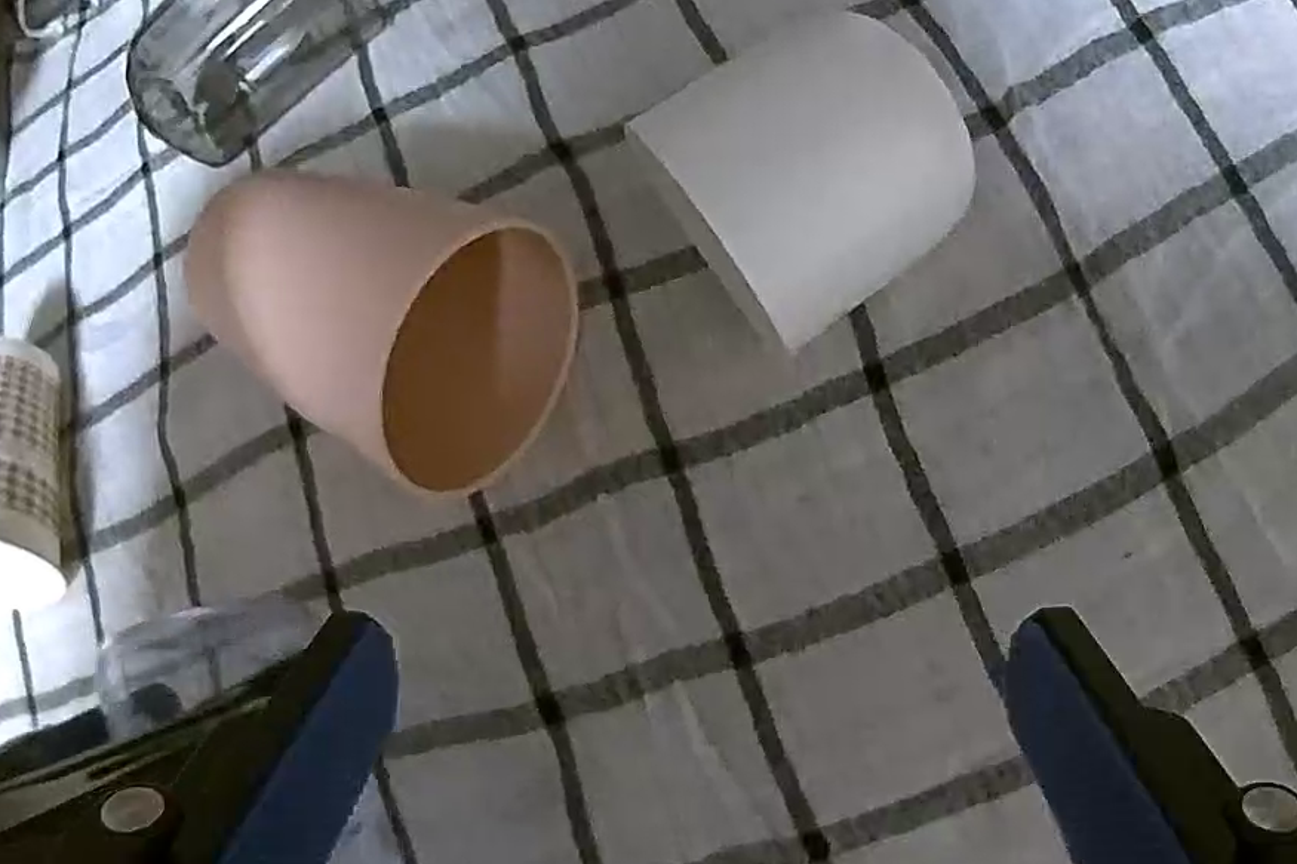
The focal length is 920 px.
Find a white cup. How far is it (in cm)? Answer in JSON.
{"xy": [814, 162], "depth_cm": 18.9}
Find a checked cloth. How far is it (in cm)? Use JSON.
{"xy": [1291, 363], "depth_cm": 20.2}
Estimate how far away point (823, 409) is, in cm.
23.6
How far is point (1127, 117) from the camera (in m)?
0.232
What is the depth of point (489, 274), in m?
0.246
